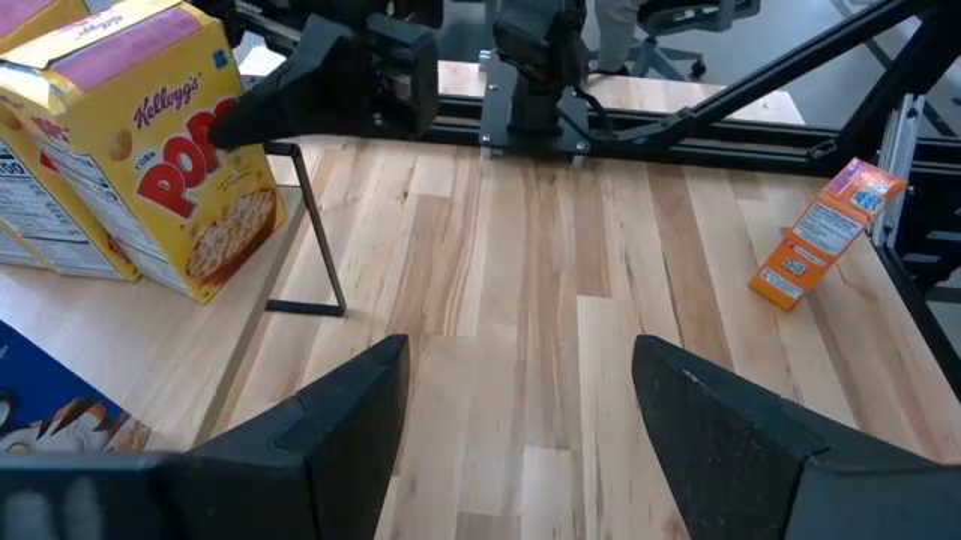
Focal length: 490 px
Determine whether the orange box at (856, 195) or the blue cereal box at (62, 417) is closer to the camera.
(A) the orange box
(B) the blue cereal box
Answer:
(B) the blue cereal box
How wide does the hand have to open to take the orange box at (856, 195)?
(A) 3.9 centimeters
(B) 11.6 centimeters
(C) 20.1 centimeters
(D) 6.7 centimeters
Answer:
(A) 3.9 centimeters
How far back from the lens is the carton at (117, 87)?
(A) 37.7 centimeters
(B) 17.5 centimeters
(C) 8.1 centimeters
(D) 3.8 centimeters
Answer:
(B) 17.5 centimeters
